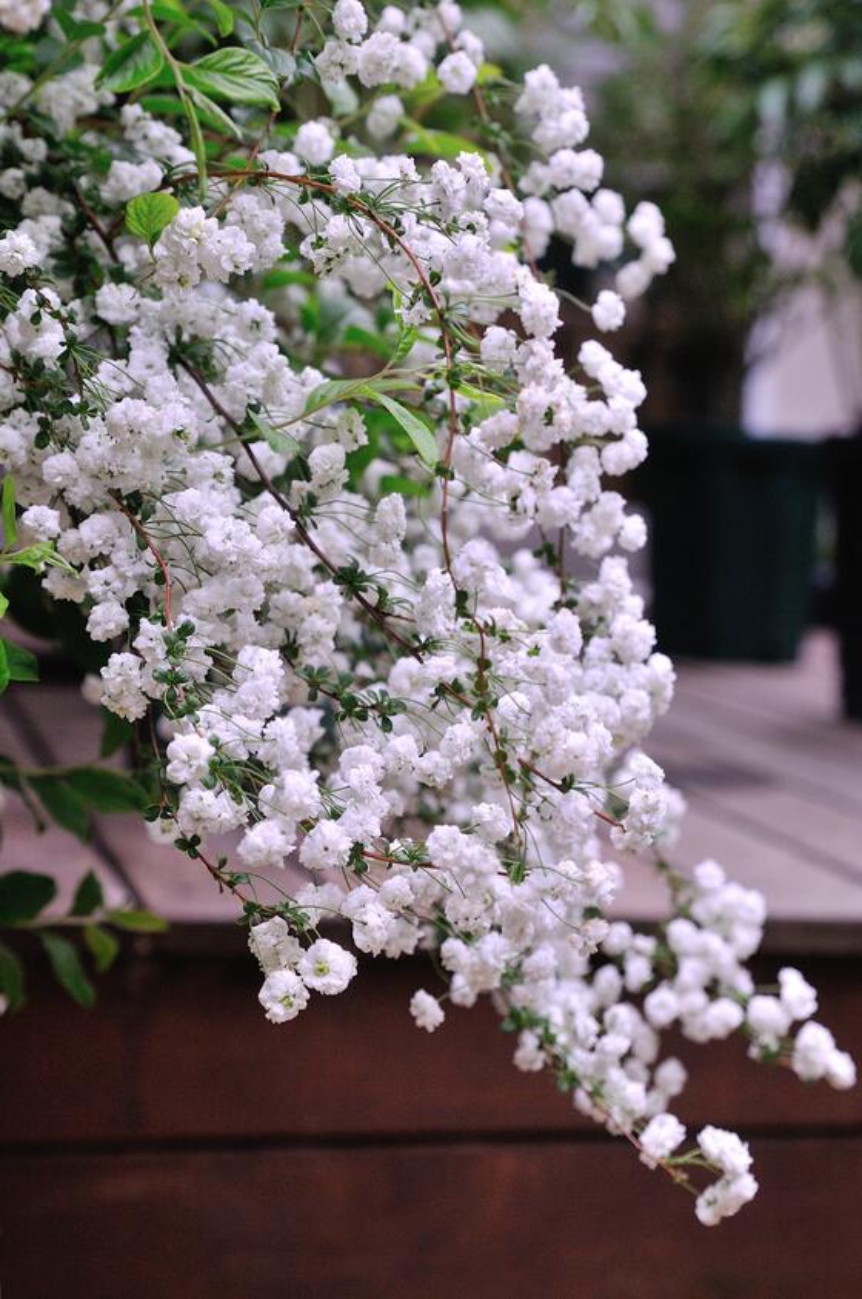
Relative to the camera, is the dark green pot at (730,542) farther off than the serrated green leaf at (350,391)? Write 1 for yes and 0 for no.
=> 1
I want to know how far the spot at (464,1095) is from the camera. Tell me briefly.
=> Seen from the camera, the spot at (464,1095) lies at a depth of 122.7 cm.
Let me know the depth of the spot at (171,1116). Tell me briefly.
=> Seen from the camera, the spot at (171,1116) lies at a depth of 119.5 cm.
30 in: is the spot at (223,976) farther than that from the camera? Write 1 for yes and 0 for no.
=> 1
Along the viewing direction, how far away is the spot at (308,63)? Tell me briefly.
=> The z-distance from the camera to the spot at (308,63) is 94.7 cm.
